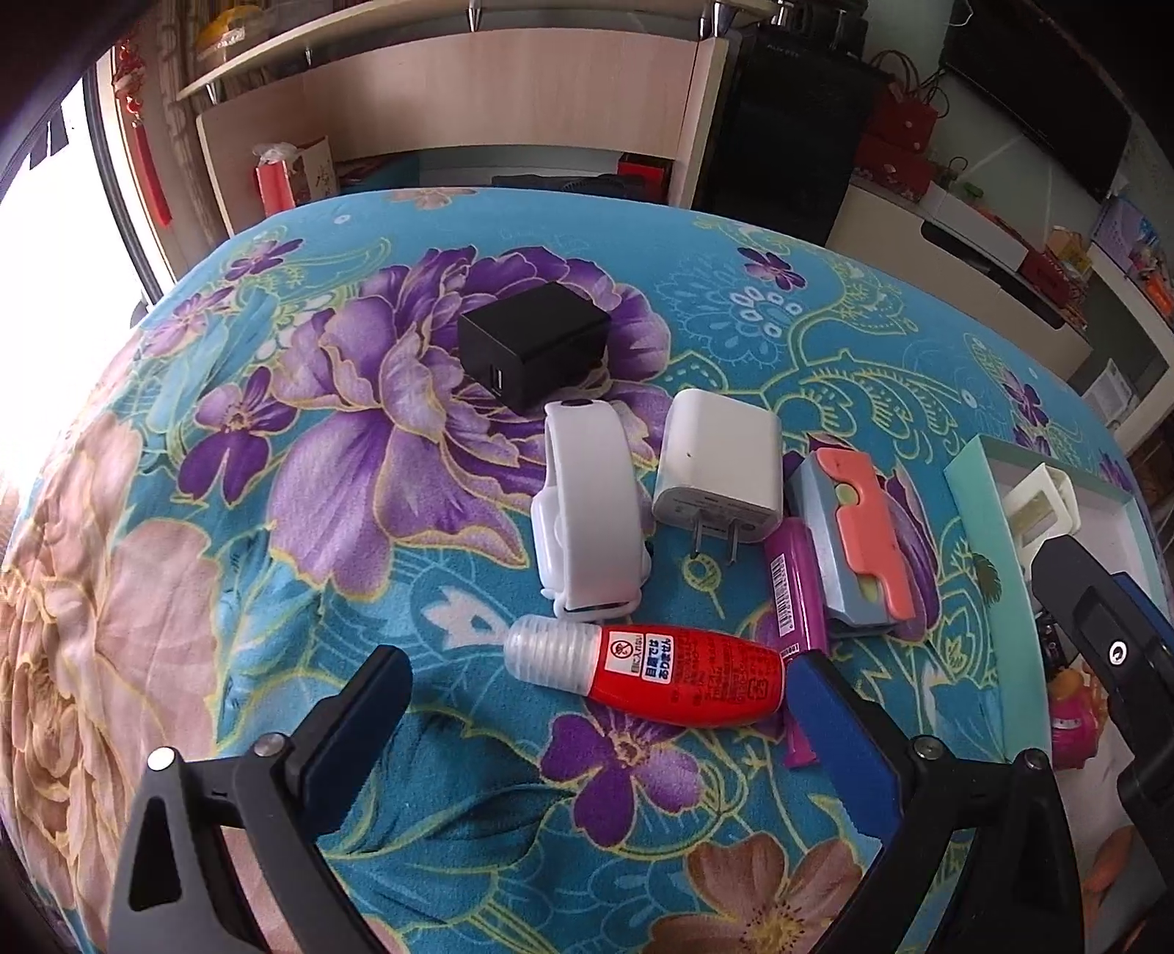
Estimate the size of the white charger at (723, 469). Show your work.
True size ≈ 4.8 cm
Opposite edges: (713, 535), (734, 398)
Size in the image = sqrt((734 - 713)^2 + (535 - 398)^2) = 139 px
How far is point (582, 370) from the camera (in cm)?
18.2
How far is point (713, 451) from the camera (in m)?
0.138
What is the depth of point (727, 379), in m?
0.187
